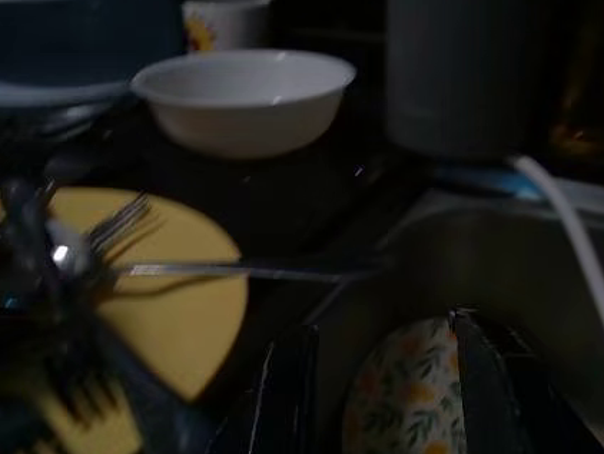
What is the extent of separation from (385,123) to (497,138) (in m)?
0.091

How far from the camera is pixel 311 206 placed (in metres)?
0.337

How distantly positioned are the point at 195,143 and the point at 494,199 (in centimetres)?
21.4

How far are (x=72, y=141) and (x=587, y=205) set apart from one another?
0.374m

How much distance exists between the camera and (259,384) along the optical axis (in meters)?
0.084

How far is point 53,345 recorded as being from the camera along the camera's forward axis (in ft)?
0.659

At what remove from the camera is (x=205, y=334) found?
0.201 m

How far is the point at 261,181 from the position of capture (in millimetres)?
371

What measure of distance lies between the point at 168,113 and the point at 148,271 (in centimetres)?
17.0

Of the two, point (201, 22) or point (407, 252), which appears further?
point (201, 22)

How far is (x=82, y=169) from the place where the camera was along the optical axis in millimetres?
389

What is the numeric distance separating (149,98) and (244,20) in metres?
0.168

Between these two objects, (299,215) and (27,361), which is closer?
(27,361)

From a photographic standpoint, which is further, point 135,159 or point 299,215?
point 135,159

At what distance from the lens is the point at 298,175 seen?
14.83 inches

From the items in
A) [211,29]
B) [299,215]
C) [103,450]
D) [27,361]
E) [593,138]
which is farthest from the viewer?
[211,29]

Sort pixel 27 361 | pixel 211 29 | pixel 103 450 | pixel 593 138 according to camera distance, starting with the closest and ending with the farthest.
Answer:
1. pixel 103 450
2. pixel 27 361
3. pixel 593 138
4. pixel 211 29

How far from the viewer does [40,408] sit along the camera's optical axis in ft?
0.575

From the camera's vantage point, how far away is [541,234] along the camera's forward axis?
0.389 m

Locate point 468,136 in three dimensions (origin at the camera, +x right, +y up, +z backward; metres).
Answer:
(0.116, 0.063, -0.392)

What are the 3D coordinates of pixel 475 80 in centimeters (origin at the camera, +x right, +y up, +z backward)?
(11.5, 9.7, -37.3)

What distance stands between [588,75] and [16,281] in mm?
361

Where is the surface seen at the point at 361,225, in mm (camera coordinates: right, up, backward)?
(36, 1, -348)
